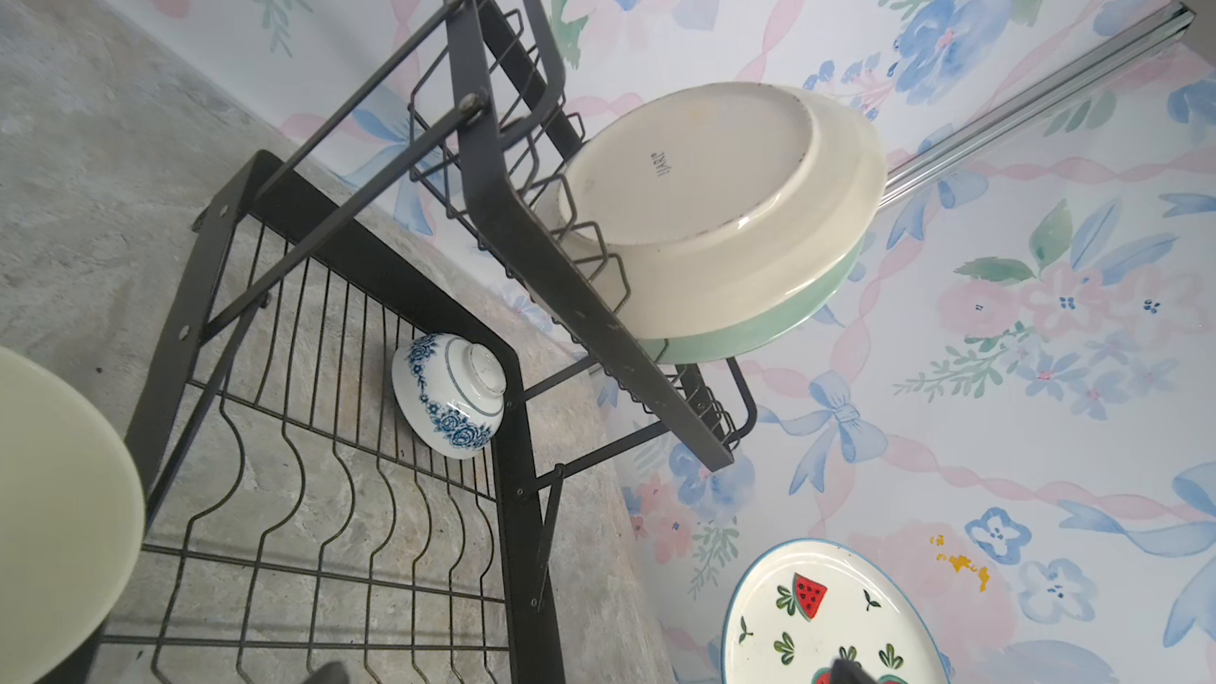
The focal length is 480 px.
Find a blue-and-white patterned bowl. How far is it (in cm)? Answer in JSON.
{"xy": [445, 372], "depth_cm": 40.3}
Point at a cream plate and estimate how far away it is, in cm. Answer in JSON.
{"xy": [818, 608], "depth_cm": 39.7}
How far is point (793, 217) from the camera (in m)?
0.21
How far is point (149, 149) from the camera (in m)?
0.33
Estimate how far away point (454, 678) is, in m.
0.37
